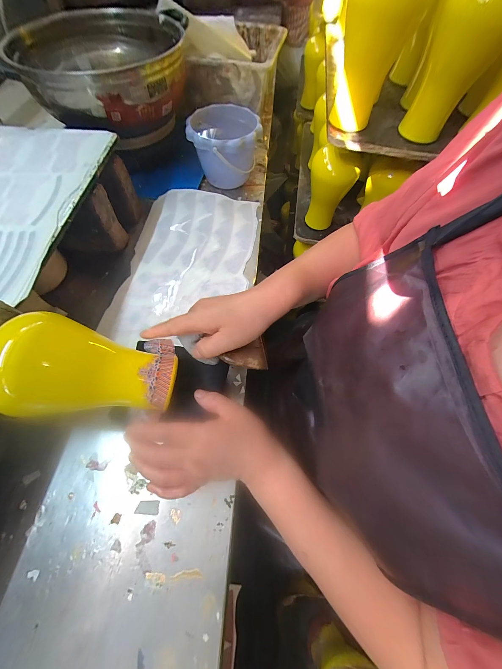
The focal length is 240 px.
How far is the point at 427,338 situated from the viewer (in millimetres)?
171

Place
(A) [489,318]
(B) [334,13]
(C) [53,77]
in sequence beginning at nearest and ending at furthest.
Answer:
(A) [489,318], (C) [53,77], (B) [334,13]

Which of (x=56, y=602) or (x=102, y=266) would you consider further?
(x=102, y=266)

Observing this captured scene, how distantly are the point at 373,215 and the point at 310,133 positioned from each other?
0.851 metres

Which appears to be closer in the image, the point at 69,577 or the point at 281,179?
the point at 69,577

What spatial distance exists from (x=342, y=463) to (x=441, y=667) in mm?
151

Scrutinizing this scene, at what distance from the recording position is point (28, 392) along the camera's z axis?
22.3 centimetres

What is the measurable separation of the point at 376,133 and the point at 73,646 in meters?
0.807

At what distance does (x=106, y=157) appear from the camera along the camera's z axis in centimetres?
41.6

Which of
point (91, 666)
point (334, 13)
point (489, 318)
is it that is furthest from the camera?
point (334, 13)

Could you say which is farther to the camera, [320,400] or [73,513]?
[73,513]

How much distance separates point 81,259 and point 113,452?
364mm

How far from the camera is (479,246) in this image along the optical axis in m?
0.165

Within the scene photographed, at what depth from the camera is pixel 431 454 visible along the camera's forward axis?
6.39 inches

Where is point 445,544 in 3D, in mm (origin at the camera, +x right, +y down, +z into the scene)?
(129, 139, 159)

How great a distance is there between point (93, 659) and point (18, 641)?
8.4cm

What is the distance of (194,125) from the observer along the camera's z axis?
55.3cm

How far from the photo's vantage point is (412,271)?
183 mm

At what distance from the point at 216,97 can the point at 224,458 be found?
3.047 ft

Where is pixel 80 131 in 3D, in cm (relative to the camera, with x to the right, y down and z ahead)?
(-31.1, -37.1, 43.8)

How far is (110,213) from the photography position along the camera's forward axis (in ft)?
1.440

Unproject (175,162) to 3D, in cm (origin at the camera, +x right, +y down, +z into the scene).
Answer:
(-19.4, -44.1, 61.4)

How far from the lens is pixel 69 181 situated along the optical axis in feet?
1.236
